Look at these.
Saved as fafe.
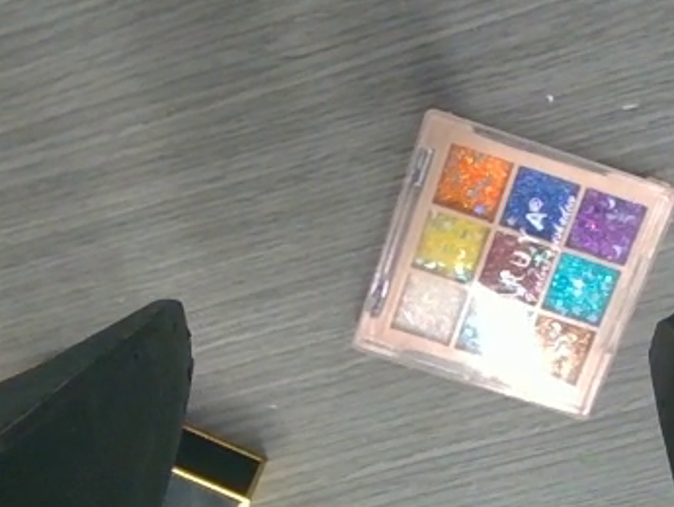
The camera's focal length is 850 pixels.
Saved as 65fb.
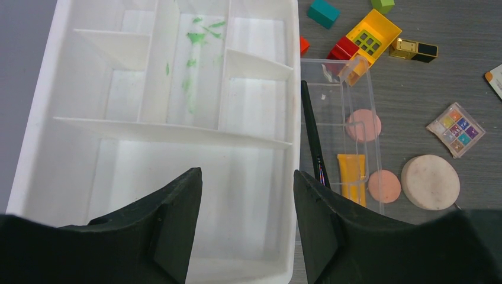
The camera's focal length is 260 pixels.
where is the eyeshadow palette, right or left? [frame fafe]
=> right
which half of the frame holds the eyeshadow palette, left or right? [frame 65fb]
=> right
